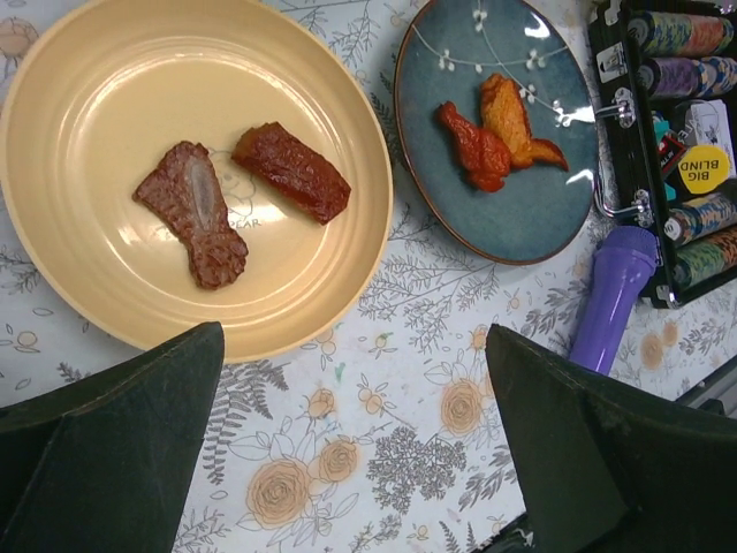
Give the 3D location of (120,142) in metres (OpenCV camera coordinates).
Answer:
(-0.127, -0.073, 0.237)

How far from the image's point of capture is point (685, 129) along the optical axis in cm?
47.3

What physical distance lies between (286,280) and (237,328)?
0.042m

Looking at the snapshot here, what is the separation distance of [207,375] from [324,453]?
0.173 meters

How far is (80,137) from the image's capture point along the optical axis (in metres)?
0.229

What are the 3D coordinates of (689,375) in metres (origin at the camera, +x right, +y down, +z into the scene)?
(0.370, 0.106, 0.500)

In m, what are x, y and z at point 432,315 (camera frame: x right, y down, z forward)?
(0.053, 0.025, 0.331)

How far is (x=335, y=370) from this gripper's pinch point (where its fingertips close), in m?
0.149

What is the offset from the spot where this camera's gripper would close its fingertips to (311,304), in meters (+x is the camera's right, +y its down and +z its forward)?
(-0.028, -0.004, 0.123)

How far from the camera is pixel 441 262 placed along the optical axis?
33.8 centimetres

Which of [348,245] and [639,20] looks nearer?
[348,245]

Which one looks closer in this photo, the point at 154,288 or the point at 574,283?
the point at 154,288

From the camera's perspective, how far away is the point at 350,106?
0.281 metres

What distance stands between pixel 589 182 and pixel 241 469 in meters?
0.352

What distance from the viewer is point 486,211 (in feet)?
1.133

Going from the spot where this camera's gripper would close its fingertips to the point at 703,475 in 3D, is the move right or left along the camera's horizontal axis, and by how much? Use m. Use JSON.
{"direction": "right", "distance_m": 0.045}

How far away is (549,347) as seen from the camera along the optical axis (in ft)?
1.284

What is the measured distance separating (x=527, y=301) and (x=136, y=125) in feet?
1.028

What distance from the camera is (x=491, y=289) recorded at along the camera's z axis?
36.0 centimetres

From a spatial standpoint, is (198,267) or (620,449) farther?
(198,267)

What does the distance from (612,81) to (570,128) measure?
0.269 feet

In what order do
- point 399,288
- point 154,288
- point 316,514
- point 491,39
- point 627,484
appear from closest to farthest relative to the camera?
point 627,484 < point 154,288 < point 316,514 < point 399,288 < point 491,39

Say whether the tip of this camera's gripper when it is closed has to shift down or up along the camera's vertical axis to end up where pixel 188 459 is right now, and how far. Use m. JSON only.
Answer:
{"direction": "down", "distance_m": 0.030}

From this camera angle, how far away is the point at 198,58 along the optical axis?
0.828 feet

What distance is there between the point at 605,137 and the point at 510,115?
0.547 ft

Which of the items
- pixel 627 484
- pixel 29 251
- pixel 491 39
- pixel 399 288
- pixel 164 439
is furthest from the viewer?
pixel 491 39

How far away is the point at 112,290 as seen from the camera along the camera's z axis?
22.5 centimetres
